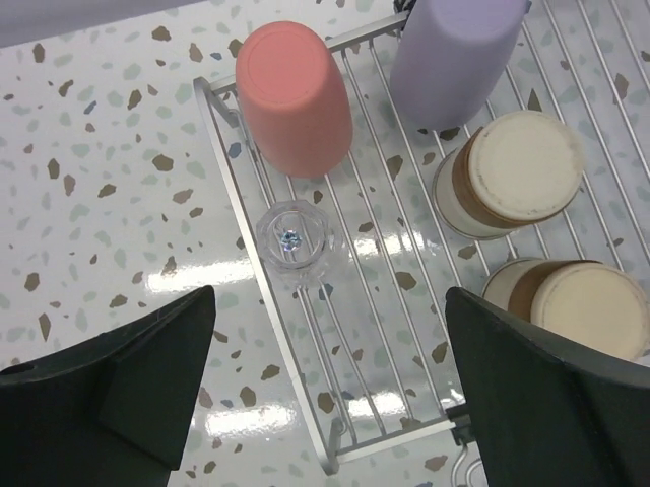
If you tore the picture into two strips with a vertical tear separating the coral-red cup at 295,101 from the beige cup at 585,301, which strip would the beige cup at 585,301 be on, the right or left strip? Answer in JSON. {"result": "right"}
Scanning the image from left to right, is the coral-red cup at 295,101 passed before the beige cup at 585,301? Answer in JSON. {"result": "yes"}
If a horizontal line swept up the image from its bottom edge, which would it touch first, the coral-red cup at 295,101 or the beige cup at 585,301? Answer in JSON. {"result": "the beige cup"}
